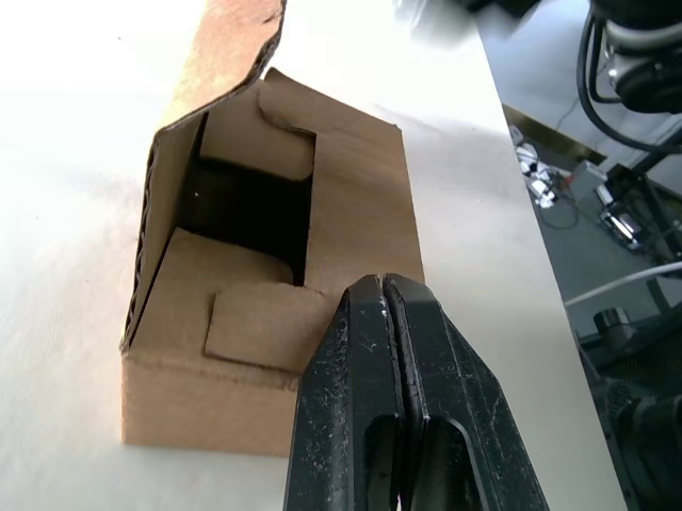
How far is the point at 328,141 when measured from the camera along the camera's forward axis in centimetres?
14.5

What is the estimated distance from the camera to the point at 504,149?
31.1 centimetres

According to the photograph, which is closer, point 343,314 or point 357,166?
point 343,314

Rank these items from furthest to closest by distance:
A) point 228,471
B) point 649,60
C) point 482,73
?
1. point 482,73
2. point 649,60
3. point 228,471

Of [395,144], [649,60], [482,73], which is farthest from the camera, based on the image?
[482,73]

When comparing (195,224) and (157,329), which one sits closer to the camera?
(157,329)

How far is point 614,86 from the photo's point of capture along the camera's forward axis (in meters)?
0.28

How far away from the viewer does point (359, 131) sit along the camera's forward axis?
156mm

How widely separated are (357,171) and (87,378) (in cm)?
10.3

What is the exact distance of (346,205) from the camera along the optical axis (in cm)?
13.1

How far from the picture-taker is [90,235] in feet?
0.47

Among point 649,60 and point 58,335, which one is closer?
point 58,335

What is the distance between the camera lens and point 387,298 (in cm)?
8.4

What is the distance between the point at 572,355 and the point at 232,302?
186mm

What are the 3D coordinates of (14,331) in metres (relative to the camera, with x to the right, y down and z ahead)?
(-0.093, 0.022, 0.118)

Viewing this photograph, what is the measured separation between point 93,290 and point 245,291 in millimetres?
68

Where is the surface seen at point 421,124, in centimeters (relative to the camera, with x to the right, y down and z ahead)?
(5.5, -9.0, 28.8)

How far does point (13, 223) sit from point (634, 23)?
0.32 metres

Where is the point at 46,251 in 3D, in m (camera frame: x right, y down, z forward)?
(-0.096, -0.001, 0.135)

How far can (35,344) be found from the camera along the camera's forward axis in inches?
4.64

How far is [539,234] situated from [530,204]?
0.03 meters

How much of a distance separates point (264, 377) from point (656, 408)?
1.048ft

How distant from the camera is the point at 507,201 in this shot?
27.1 cm
